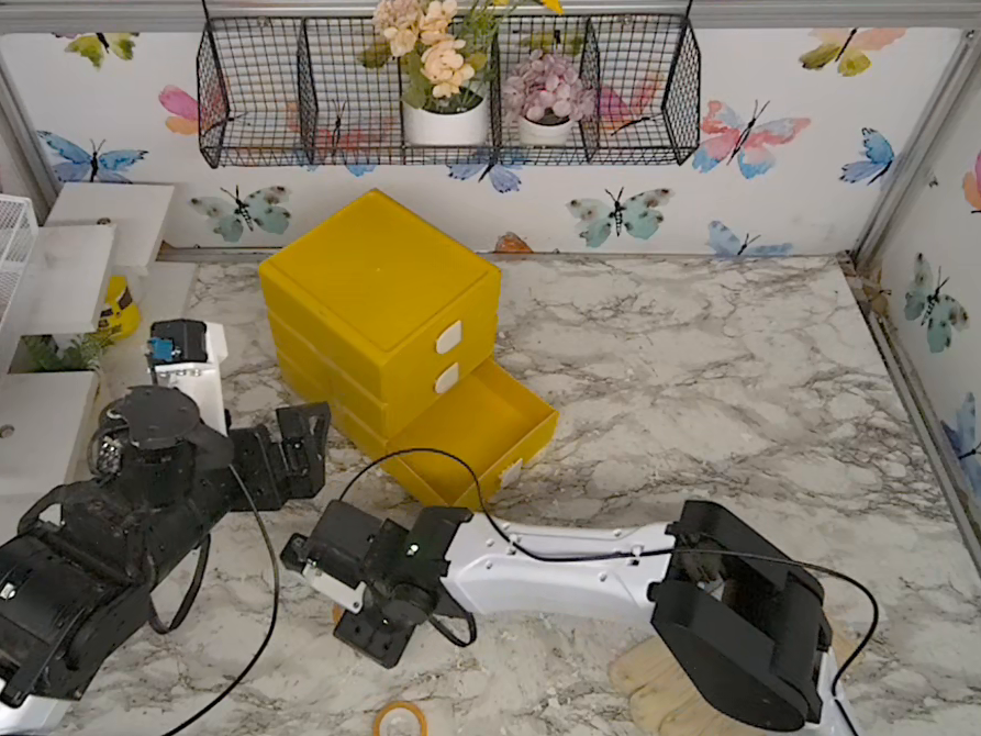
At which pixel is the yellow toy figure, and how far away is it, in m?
(120, 312), 1.078 m
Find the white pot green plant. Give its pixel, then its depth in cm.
(35, 354), 96.6 cm
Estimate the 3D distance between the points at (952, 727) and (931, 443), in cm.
37.7
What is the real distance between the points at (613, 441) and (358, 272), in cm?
39.2
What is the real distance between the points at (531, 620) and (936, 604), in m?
0.446
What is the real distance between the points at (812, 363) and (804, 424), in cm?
10.7
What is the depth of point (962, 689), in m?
0.850
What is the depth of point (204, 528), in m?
0.547
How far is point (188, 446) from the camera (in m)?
0.482
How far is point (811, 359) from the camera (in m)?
1.120
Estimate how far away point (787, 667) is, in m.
0.504
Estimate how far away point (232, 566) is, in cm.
93.2
